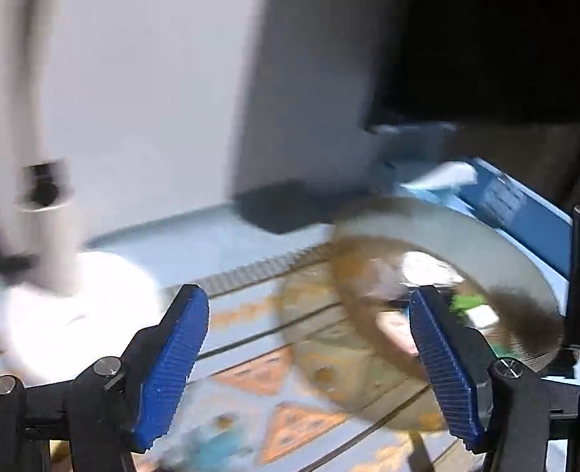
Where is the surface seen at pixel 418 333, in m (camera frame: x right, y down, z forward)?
(0.039, 0.030, 0.109)

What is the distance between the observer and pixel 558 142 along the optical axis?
115.8 cm

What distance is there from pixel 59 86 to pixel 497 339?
1.673ft

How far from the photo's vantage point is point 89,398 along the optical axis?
0.067 meters

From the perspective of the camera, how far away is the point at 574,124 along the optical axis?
80.6cm

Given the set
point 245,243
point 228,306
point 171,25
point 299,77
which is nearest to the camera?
point 171,25

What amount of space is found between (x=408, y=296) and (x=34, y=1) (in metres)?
0.439

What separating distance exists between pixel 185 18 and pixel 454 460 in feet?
1.491

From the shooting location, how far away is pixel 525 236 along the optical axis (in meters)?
0.551

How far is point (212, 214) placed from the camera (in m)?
0.456

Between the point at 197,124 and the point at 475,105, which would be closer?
the point at 197,124

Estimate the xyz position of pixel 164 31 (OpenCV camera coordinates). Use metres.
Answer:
(-0.116, -0.182, 0.297)

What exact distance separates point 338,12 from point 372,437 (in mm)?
432

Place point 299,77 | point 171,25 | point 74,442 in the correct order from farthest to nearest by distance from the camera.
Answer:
point 299,77, point 171,25, point 74,442

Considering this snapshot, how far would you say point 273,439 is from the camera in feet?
0.875

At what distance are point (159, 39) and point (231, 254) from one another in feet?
0.791

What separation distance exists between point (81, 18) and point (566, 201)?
2.076 m

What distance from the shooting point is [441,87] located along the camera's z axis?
388 mm

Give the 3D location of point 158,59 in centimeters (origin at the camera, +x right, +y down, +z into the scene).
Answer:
(-12.4, -16.0, 31.1)

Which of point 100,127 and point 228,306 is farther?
point 228,306

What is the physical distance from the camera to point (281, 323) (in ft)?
1.195

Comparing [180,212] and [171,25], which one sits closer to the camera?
[171,25]

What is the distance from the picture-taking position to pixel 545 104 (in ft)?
1.975
